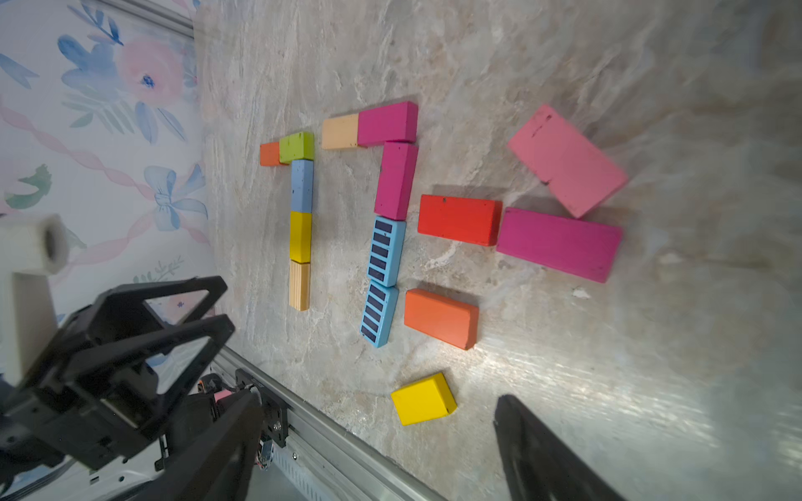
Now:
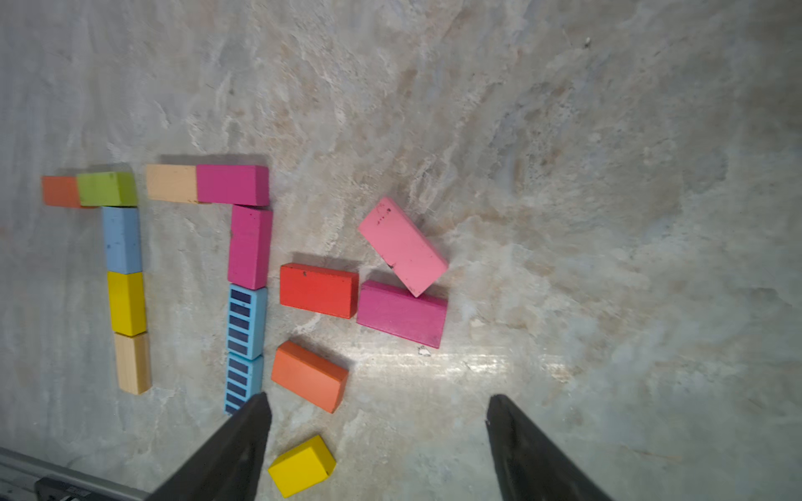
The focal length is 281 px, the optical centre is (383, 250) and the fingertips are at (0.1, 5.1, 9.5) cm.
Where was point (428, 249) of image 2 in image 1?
[601, 157]
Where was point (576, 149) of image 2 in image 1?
out of view
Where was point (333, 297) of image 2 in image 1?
[473, 224]
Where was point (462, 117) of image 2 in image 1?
out of view
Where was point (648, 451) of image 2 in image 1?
out of view
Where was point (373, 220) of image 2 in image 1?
[527, 131]
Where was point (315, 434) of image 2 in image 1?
[438, 372]
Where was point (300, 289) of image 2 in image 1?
[438, 216]
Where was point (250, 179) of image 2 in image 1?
[402, 114]
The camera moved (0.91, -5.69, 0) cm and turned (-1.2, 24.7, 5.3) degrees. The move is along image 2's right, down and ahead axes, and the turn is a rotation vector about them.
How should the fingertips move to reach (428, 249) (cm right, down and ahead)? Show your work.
Match in image 1: (601, 157)
Lens distortion: small
Without the rotation = (601, 157) rotated by (1.2, -24.7, -5.3) degrees = (442, 157)
Shift in y = 157 − 249 = -92 px
Pixels from centre = 157 − 250 = -93 px
Depth = (focal length × move down − pixels from centre × move ahead) / shift = (281 × (-5.69) − (-93) × 0) / (-92) = (-1598.89 − 0) / (-92) = -1598.89 / (-92) = 17.4 cm
Right of the camera = (x − centre x) × depth / focal length = (428 − 383) × 17.4 / 281 = 2.8 cm
Down from the camera = (y − centre y) × depth / focal length = (249 − 250) × 17.4 / 281 = -0.1 cm
Offset = (right, down, depth) − fingertips = (2.8, -0.1, 17.4) − (0.1, 5.1, 9.5) = (2.7, -5.2, 7.9) cm
Would closing now pinch that exact spot? no
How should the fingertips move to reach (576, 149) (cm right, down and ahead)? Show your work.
Match in image 1: out of view, so can't triangulate
Depth ≈ 16.4 cm
Right of the camera ≈ 11.3 cm
Down from the camera ≈ -5.5 cm
Offset = (right, down, depth) − fingertips = (11.3, -5.5, 16.4) − (0.1, 5.1, 9.5) = (11.2, -10.6, 6.9) cm
Would closing now pinch that exact spot? no
